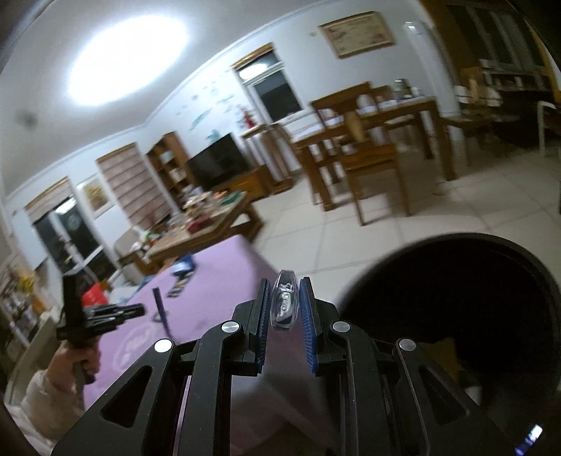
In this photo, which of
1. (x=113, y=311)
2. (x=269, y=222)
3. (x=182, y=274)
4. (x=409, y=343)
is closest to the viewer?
(x=409, y=343)

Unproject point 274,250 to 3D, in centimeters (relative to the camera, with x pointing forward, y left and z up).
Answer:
(202.3, 7.1, -15.3)

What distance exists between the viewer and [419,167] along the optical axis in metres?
2.024

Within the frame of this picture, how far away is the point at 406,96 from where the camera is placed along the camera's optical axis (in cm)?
153.6

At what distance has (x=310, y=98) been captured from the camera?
3064 millimetres

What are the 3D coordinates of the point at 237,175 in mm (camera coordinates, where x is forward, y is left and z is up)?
(3764, 799, 1066)

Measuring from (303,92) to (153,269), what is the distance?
3.719 m

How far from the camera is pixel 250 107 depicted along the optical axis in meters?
3.353

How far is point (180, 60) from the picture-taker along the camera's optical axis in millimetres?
2499

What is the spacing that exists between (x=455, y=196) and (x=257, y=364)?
1927 millimetres

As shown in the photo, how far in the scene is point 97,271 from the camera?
108.49 inches

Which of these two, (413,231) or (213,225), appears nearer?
(413,231)

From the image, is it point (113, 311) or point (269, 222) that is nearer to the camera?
point (113, 311)

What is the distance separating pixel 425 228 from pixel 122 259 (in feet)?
13.889

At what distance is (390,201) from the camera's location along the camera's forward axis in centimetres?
175.1

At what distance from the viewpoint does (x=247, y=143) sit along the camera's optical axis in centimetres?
333.5

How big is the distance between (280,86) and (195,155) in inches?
89.20
